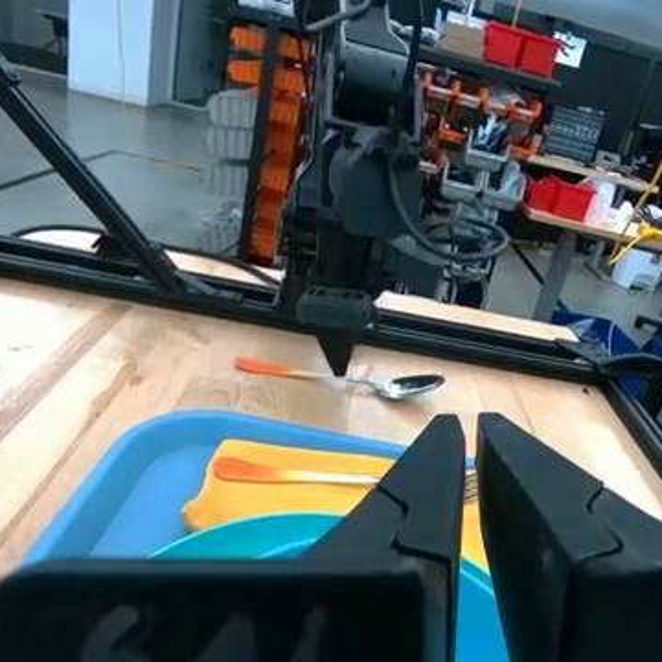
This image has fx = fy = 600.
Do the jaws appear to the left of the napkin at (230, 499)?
nope
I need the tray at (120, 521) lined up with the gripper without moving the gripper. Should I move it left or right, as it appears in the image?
right
